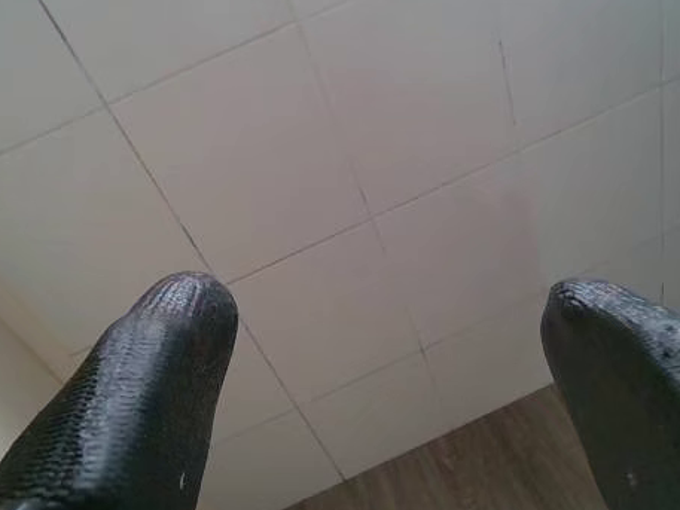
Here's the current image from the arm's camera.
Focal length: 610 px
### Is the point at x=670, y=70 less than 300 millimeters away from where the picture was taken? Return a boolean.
False

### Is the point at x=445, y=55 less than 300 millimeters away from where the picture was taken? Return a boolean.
False

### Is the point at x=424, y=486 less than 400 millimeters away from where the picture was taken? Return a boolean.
False

